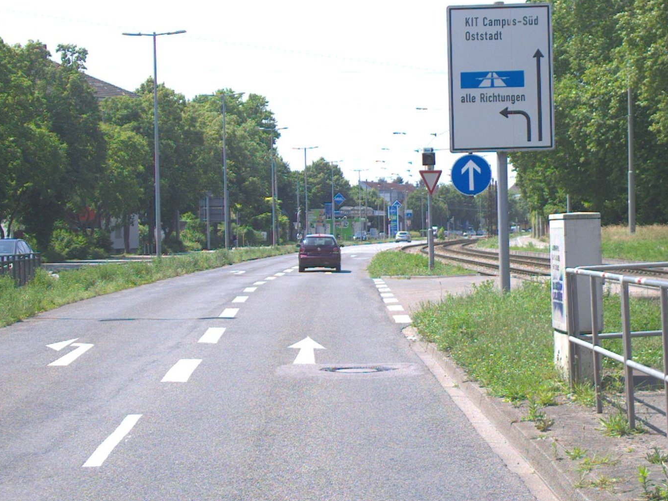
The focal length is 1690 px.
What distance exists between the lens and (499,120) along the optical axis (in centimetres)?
2440

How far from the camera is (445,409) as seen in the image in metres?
14.3

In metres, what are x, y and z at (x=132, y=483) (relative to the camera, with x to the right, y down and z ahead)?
(-1.21, 1.40, 10.18)

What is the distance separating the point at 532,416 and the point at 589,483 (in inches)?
134

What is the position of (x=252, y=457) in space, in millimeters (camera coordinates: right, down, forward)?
(-541, 1367, 11201)

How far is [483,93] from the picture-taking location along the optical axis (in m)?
24.4

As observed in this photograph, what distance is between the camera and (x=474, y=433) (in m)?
12.6

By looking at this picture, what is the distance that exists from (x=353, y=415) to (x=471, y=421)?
3.38 feet

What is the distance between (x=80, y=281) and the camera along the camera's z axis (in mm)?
39459

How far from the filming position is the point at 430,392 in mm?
15615

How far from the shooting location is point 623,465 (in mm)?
9650

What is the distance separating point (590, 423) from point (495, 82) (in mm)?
13057

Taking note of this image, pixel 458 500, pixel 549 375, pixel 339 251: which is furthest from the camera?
pixel 339 251

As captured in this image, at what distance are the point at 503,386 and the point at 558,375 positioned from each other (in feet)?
3.10

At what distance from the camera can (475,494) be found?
977 cm

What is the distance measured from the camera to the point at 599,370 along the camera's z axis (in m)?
13.9

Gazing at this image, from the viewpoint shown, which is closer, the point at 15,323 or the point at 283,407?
the point at 283,407

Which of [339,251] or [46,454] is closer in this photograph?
[46,454]

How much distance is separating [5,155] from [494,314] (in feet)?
196

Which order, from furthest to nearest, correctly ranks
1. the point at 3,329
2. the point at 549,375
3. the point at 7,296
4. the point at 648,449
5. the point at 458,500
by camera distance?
the point at 7,296 → the point at 3,329 → the point at 549,375 → the point at 648,449 → the point at 458,500

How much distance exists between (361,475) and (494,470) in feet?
2.79

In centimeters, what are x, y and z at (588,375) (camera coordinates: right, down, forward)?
(203, 99, 1346)

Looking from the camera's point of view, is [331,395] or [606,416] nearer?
[606,416]
